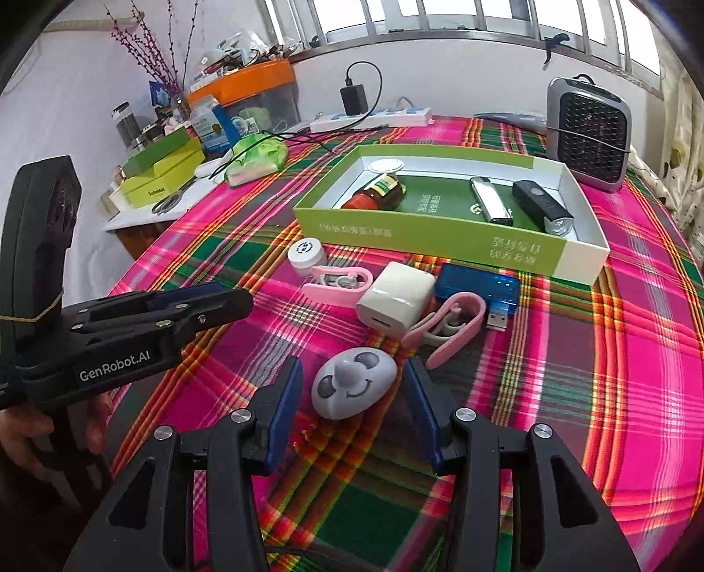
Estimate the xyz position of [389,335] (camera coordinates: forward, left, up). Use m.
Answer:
(0.151, -0.022, -0.022)

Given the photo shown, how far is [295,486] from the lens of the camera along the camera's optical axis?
0.106m

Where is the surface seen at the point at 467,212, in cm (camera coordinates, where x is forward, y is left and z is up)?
(21.3, -10.2, 7.2)

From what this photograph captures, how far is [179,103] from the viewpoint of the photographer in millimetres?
565

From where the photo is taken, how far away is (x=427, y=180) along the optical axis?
10.30 inches

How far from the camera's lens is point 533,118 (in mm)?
328

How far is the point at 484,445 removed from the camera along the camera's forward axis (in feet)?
0.201

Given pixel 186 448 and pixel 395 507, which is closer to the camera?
pixel 186 448

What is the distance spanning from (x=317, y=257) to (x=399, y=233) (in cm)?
6.0

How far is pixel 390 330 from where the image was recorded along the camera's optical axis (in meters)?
0.148

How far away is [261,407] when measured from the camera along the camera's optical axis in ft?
0.271

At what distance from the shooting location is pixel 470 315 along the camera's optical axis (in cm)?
14.0

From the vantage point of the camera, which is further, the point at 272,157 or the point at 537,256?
the point at 272,157

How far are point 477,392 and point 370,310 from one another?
0.240 feet

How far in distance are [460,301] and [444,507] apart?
10.7 centimetres

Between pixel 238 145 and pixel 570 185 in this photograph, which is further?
pixel 238 145

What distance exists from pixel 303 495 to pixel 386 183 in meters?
0.226

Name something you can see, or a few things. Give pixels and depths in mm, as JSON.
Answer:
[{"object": "green box", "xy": [440, 238], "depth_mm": 172}, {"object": "smiley gadget", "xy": [354, 387], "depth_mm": 116}]
